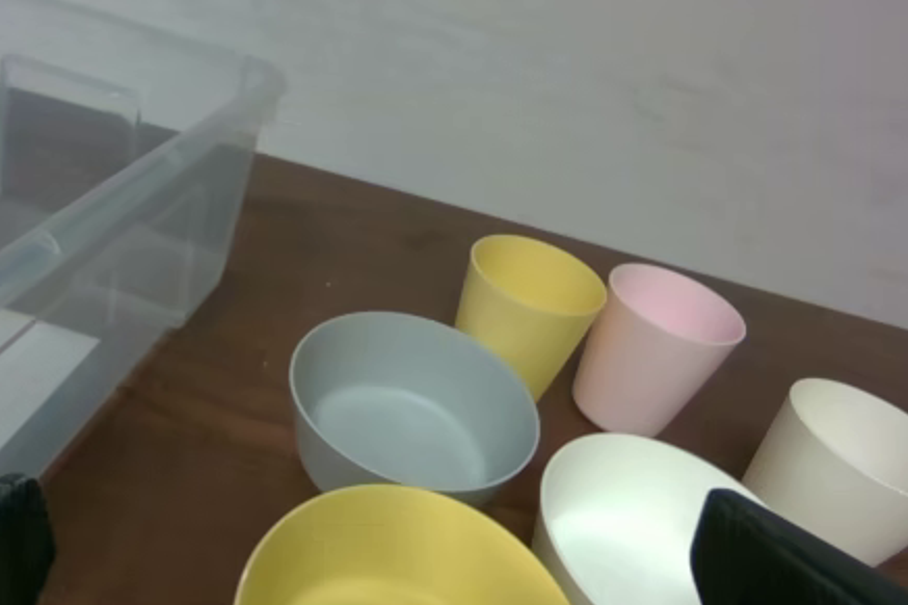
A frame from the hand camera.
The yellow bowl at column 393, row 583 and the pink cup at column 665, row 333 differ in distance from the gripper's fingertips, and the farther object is the pink cup.
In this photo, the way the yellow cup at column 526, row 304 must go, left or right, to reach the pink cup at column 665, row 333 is right.
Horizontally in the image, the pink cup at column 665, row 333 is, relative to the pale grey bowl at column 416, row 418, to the right.
